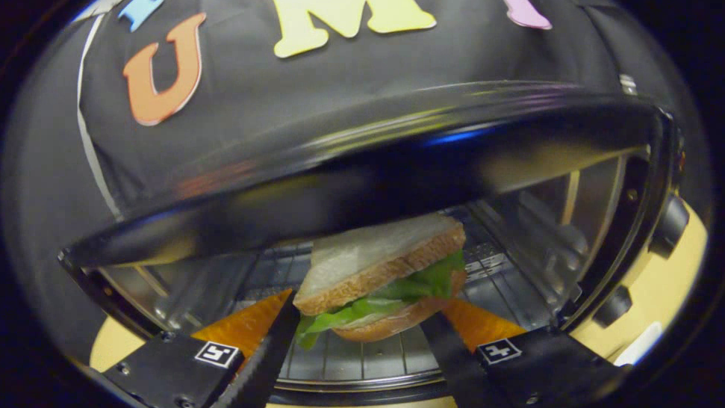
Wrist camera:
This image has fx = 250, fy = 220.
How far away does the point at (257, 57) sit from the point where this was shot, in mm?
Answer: 384 mm or so.
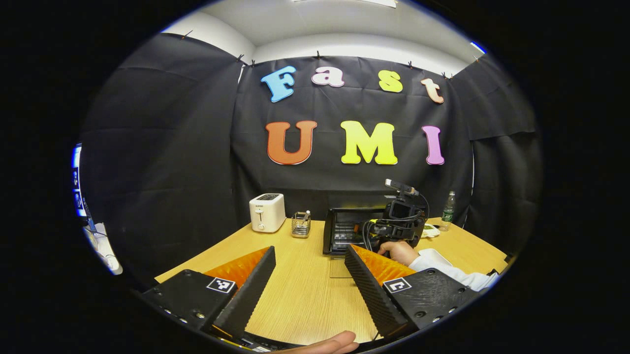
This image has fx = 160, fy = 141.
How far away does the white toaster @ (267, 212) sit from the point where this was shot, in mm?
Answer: 580 mm or so.
